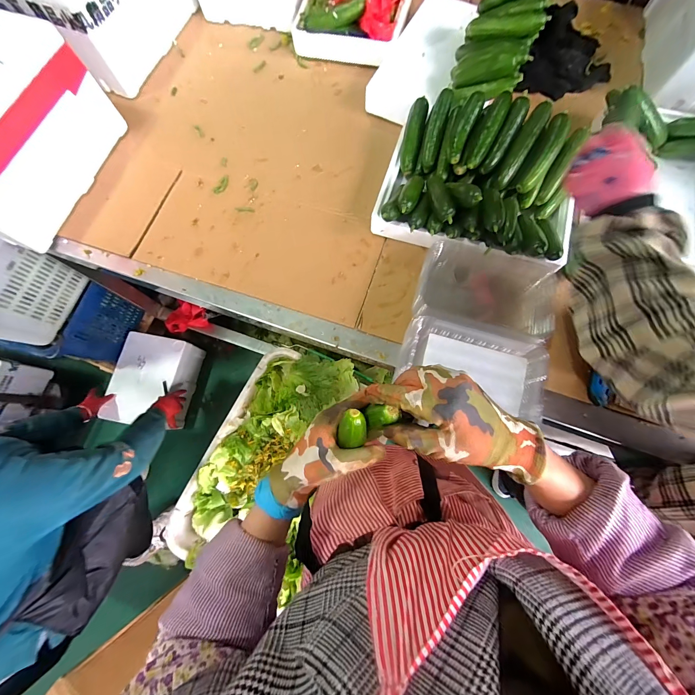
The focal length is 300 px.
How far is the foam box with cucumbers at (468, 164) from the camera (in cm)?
55.9
